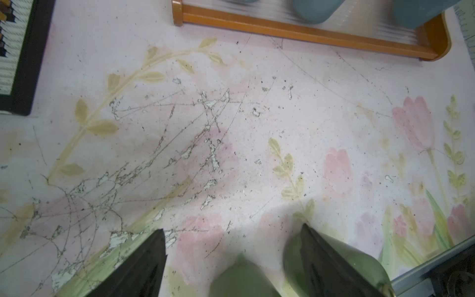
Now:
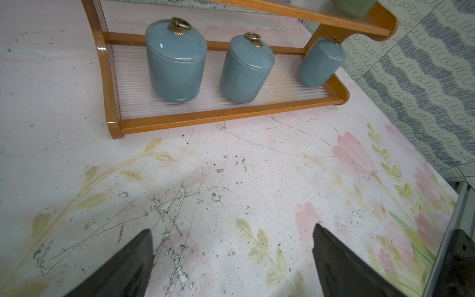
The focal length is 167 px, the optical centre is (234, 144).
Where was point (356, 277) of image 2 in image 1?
on the gripper
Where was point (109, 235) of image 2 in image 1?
[163, 109]
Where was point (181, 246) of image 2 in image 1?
[218, 140]
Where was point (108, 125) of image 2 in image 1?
[173, 6]
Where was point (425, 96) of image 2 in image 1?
out of view
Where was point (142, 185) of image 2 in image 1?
[193, 78]
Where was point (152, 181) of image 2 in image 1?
[202, 77]
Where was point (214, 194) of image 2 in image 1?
[254, 109]
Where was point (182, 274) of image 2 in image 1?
[215, 160]
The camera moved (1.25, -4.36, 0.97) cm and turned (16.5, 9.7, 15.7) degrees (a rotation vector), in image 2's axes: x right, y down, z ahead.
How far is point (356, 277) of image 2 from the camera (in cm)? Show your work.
Match in image 1: it moves with the camera, so can't triangulate
Estimated depth ≈ 6.4 cm
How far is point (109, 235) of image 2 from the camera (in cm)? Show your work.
Match in image 1: (163, 109)
Lens distortion: small, but non-square pixels can throw off triangulation
Estimated depth ≈ 17.6 cm
